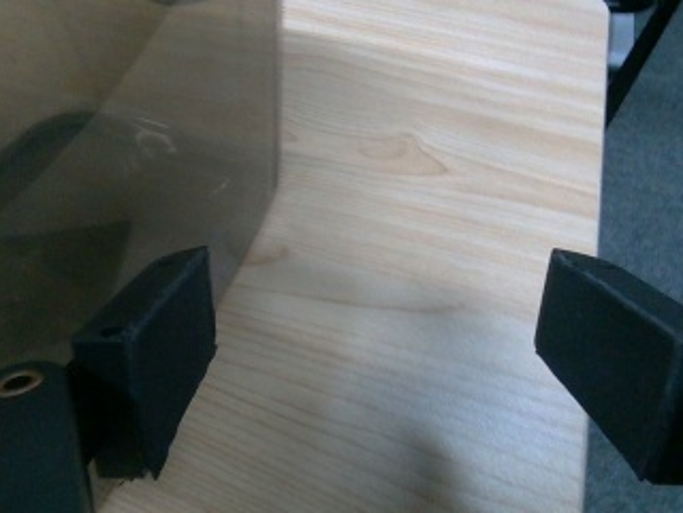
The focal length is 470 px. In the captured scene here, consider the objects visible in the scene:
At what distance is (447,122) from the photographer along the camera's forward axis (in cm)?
21.3

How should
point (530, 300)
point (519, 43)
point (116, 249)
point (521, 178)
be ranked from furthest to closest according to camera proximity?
point (519, 43) → point (521, 178) → point (530, 300) → point (116, 249)

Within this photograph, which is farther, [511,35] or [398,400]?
[511,35]

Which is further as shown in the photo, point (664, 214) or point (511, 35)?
point (664, 214)

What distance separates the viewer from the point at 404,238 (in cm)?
17.5

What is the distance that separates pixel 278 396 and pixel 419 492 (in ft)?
0.16

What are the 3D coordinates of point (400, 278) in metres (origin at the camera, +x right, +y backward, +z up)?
(0.021, -0.165, -0.008)

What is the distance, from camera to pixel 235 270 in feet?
0.54

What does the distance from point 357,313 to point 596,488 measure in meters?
0.74

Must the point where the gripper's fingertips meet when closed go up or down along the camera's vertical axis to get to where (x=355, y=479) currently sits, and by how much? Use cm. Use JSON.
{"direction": "down", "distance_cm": 5.5}

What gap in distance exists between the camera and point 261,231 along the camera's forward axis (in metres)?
0.17

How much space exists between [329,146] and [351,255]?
5.9 centimetres

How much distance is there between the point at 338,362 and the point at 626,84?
94.4cm

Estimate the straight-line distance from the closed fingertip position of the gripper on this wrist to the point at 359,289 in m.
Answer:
0.05

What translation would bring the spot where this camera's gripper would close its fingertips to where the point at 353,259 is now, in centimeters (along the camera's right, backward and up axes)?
(-0.2, -5.7, 0.5)

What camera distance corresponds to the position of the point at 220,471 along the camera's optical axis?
5.04 inches

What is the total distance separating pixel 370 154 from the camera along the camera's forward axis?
0.20 metres

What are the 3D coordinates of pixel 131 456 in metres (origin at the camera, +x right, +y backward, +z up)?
(-0.031, -0.067, -0.029)

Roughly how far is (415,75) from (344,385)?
163mm

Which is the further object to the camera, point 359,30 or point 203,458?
point 359,30

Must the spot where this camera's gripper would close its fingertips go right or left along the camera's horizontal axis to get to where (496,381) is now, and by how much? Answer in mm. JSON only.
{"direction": "right", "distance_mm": 42}

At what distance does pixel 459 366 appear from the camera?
147 mm

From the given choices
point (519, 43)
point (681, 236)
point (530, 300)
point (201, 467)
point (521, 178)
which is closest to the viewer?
point (201, 467)

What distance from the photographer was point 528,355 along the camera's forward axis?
0.15m

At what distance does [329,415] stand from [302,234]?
6.8 cm

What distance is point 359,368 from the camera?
146mm

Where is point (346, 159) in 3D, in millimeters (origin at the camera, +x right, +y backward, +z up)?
(2, -199, 42)
